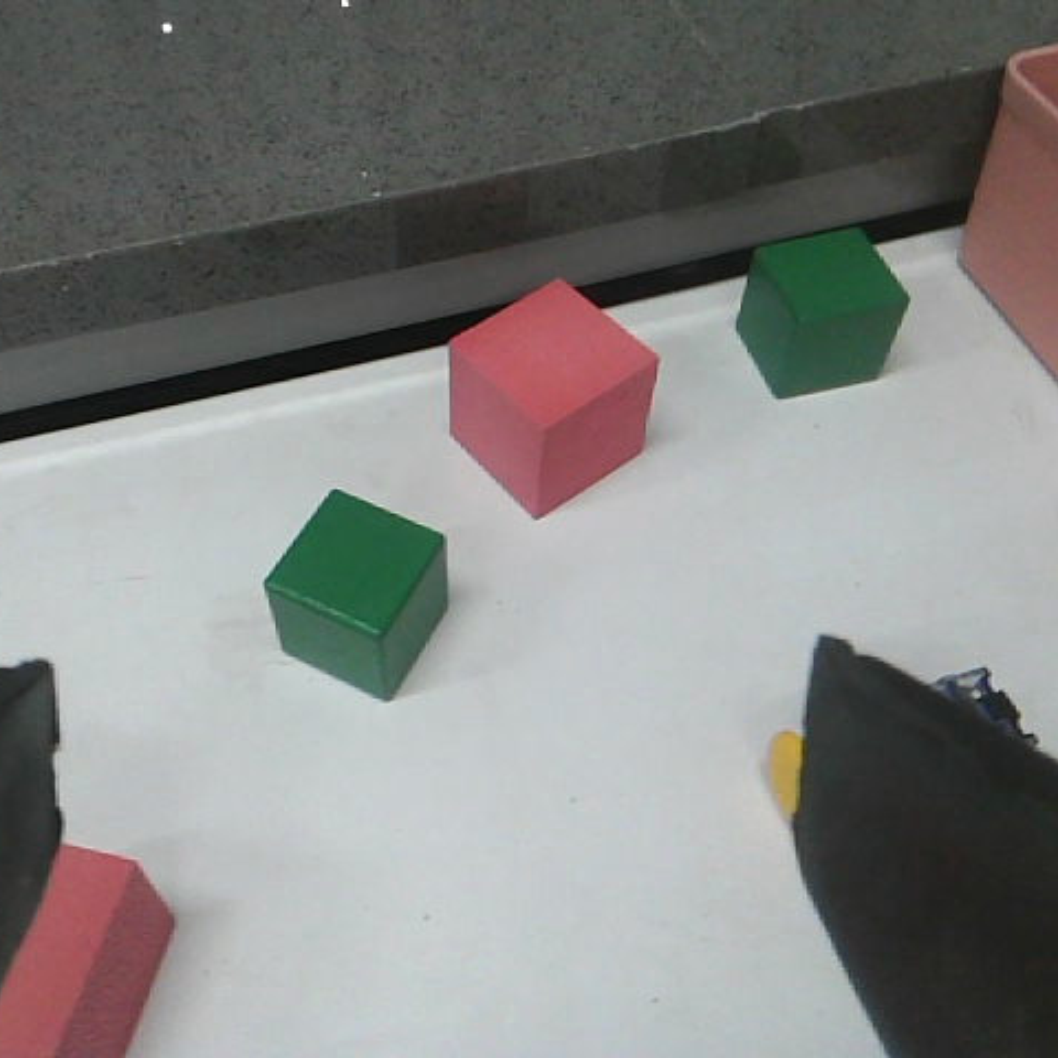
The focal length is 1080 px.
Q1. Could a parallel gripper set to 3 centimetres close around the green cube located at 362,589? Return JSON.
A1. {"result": false}

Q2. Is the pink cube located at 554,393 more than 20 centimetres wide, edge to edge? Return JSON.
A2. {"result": false}

